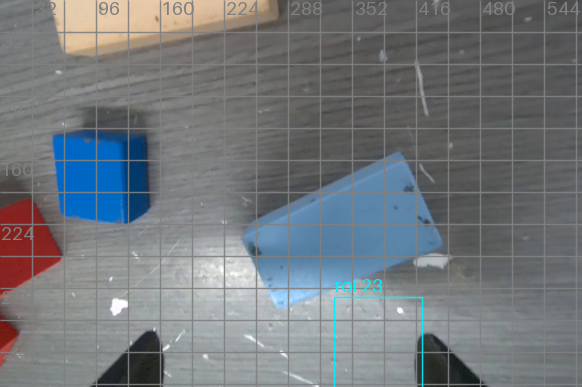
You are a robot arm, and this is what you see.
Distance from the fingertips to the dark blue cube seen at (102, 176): 8.6 centimetres.
